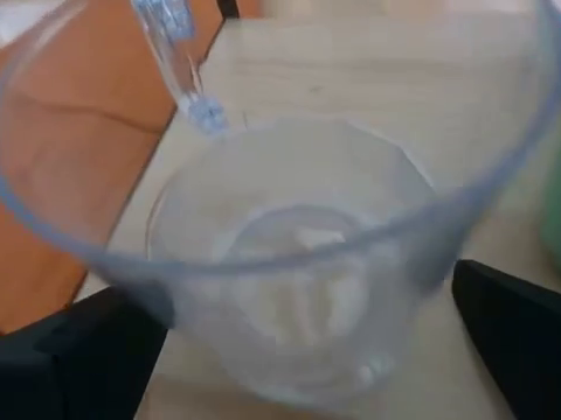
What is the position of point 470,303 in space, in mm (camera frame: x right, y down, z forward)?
(49, 24, 97)

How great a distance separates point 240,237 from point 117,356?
0.070 m

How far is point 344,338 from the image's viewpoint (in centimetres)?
11.5

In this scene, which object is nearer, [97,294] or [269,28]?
[97,294]

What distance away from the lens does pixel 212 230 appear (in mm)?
141

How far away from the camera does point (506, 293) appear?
0.084 m

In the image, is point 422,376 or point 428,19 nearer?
point 422,376

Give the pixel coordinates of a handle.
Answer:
(173, 58)

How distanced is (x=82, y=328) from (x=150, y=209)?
8.3 cm

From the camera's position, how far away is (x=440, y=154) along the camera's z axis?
0.479ft

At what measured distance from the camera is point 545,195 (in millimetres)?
121

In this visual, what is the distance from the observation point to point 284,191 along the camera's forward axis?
148 millimetres

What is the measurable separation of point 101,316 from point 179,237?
7.1 centimetres

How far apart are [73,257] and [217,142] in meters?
0.093

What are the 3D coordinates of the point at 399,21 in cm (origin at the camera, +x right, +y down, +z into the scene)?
(6.1, -9.8, 19.6)

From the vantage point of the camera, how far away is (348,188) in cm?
14.7

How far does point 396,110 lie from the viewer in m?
0.158

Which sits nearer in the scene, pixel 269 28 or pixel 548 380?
pixel 548 380
